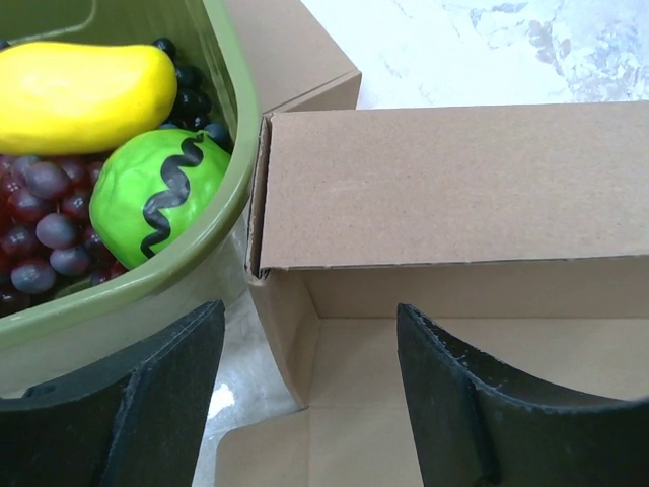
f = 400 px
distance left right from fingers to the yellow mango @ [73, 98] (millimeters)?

left by 137

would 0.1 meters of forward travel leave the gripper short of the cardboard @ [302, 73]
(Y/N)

Y.

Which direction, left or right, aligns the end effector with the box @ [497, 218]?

right

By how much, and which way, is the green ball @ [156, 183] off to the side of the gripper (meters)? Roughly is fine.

left by 0.07

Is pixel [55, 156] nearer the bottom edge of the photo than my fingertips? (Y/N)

N.

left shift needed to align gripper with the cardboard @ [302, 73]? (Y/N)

Y.

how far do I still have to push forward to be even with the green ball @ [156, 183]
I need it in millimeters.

63

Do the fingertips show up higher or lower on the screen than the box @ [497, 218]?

Lower.

